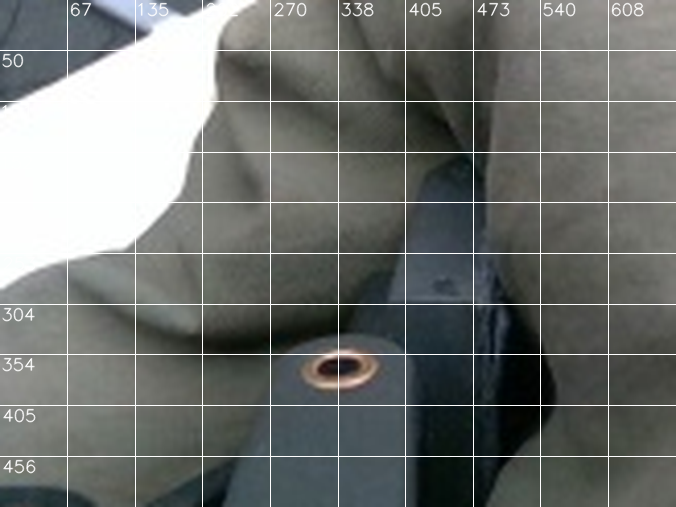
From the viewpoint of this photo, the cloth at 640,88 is 0.07 meters away.
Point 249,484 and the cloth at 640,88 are 0.04 meters apart.
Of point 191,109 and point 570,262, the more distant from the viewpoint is point 191,109.
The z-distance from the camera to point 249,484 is 0.06 meters.
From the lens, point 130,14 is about 1.67 meters away.
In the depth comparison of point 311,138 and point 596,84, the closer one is point 596,84.
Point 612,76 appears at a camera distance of 0.07 meters.
